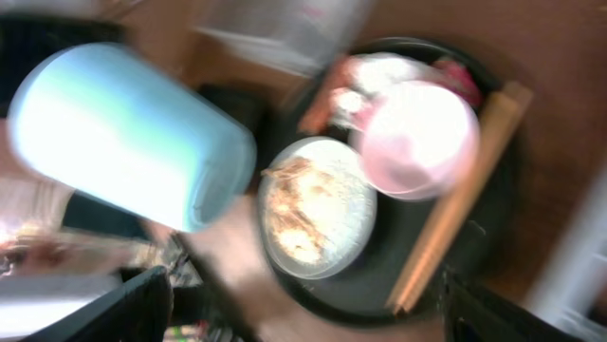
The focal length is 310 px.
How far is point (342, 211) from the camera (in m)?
0.397
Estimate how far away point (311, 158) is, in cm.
45.2
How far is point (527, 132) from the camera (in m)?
0.292
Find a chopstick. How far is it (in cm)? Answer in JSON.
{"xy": [508, 103], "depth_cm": 28.3}
